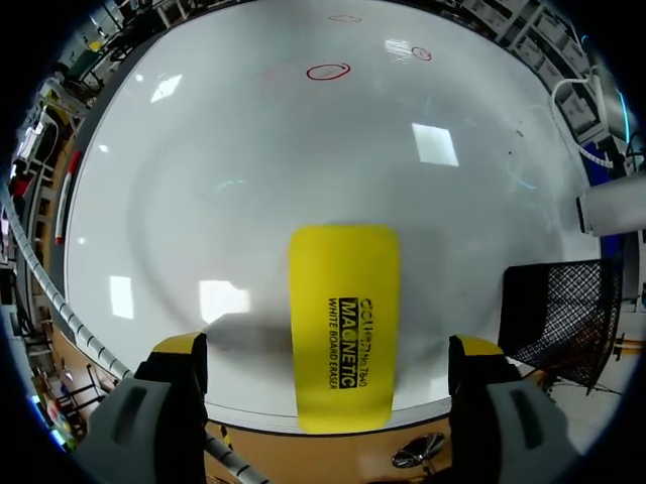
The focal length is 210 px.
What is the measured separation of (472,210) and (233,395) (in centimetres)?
20.9

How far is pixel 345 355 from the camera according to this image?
0.086 meters

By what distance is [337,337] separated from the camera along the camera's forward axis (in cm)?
8.7

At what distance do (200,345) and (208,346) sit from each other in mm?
43

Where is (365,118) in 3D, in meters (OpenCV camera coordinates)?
(0.027, -0.091, 0.130)

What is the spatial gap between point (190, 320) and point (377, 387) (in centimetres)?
11.7

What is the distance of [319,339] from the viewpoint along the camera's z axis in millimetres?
87

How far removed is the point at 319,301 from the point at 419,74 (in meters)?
0.217

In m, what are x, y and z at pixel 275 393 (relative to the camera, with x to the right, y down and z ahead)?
(-0.033, 0.093, 0.108)

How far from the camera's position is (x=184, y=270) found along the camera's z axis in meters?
0.114

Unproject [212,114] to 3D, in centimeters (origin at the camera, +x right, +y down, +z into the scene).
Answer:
(-9.3, -10.6, 12.7)

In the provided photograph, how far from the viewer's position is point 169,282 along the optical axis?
0.112 metres

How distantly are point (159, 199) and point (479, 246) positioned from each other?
0.234 metres

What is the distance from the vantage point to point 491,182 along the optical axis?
129 mm

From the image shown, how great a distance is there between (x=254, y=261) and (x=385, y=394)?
3.97 inches

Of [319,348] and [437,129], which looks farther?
[437,129]

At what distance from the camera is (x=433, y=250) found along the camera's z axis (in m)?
0.121

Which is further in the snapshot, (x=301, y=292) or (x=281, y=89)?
(x=281, y=89)

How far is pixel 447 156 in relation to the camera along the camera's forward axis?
129 mm

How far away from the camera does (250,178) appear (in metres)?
0.122
